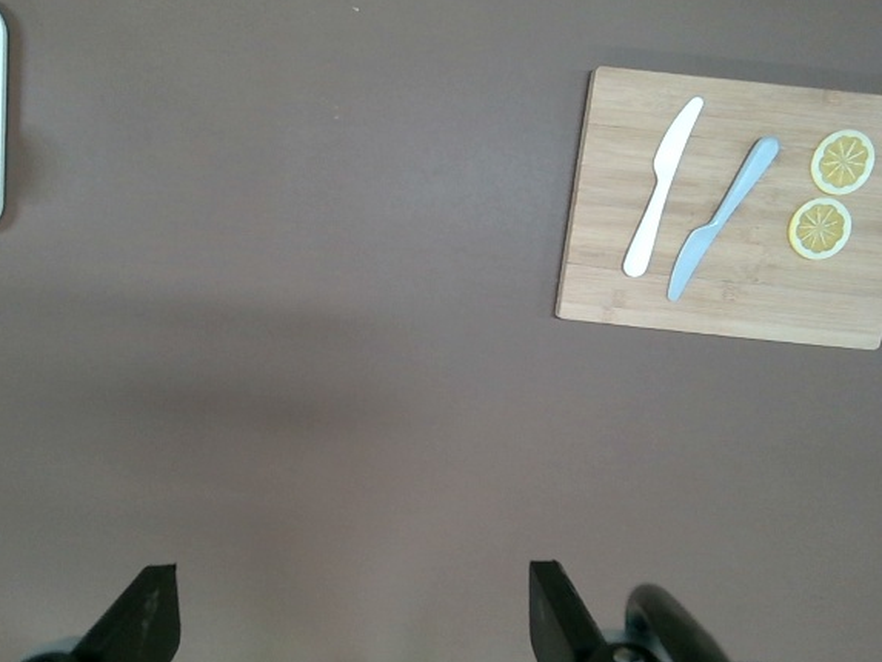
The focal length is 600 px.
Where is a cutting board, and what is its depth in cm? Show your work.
Location: (753, 290)
Opposite edges: (717, 333), (743, 82)
Span in the image = √((743 - 717)² + (333 - 82)²) = 252 px
Actual span ≈ 24.0 cm
Distance from the camera = focal length · actual span / span in the image = 600 · 24.0 / 252 = 57.1 cm
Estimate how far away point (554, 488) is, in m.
0.646
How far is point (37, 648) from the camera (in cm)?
69.3
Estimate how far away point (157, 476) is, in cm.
64.9
